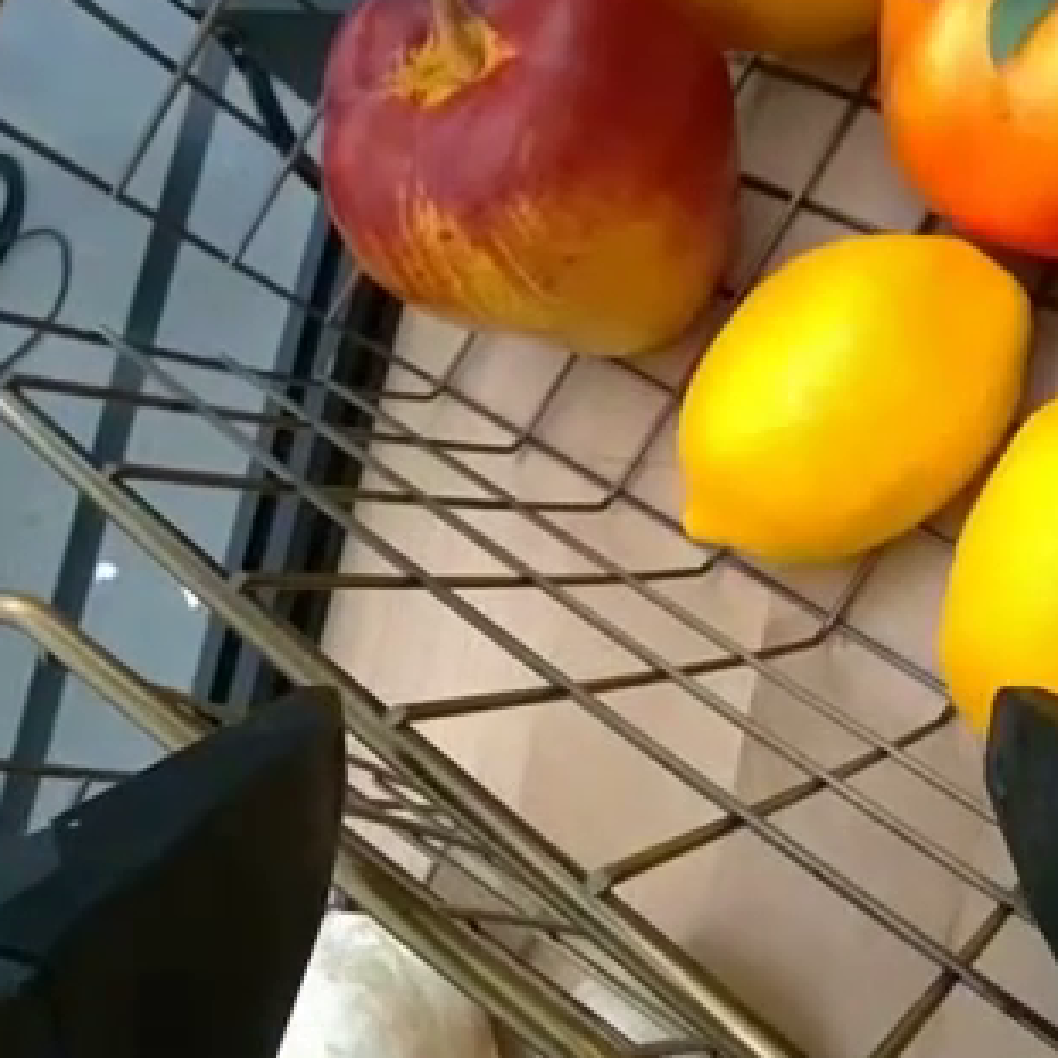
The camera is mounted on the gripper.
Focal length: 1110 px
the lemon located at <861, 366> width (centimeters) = 6
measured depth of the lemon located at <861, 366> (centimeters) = 18
